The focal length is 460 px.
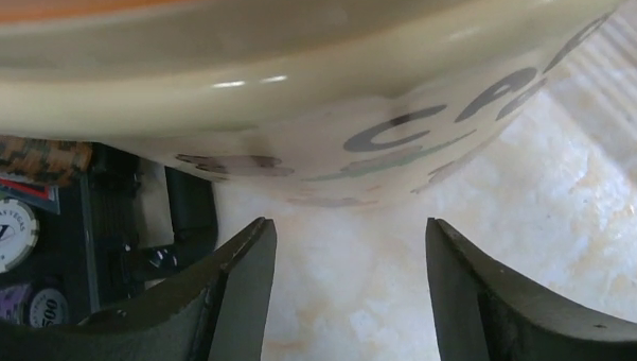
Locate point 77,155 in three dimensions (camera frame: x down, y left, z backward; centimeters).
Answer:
(-1.3, 12.4, -24.5)

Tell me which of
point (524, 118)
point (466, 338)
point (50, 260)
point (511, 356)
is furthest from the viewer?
point (524, 118)

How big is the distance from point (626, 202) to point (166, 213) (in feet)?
0.897

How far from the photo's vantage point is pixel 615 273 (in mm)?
250

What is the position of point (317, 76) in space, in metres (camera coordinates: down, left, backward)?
(-0.017, 0.000, -0.074)

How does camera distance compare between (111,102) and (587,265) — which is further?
(587,265)

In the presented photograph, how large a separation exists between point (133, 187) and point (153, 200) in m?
0.019

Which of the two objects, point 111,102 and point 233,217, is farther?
point 233,217

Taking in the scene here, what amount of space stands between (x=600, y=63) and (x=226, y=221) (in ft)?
0.833

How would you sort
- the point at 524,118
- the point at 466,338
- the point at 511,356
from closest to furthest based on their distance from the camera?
the point at 511,356, the point at 466,338, the point at 524,118

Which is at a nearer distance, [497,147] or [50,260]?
[50,260]

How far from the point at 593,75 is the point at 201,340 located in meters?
0.283

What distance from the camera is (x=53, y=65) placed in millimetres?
74

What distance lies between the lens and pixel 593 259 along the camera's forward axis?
0.830 feet

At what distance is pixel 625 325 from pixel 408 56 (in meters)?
0.054

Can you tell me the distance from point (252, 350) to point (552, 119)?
23.4 cm

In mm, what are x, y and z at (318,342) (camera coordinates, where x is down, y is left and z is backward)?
(95, 0, -273)

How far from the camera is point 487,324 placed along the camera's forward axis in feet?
0.264

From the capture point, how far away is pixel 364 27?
0.069 m

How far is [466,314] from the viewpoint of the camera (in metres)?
0.095

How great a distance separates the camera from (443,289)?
0.119 m

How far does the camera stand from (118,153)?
0.870ft

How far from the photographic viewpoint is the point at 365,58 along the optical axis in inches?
2.85
